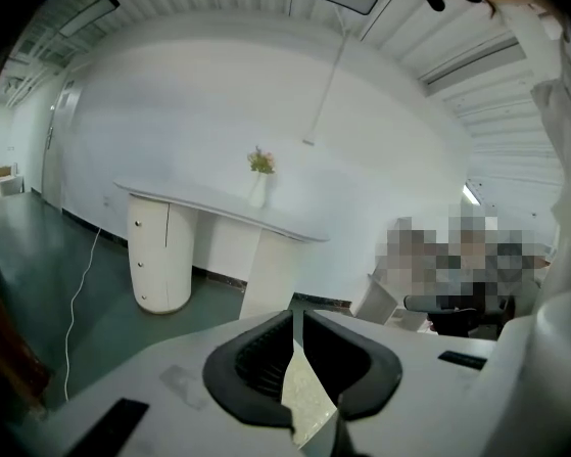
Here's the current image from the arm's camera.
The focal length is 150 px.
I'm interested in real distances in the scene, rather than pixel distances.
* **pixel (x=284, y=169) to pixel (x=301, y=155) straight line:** 15.8 centimeters.
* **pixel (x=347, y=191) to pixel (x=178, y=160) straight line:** 130.2 centimeters.
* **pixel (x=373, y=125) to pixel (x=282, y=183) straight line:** 88.8 centimeters.
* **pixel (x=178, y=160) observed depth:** 97.9 centimeters.
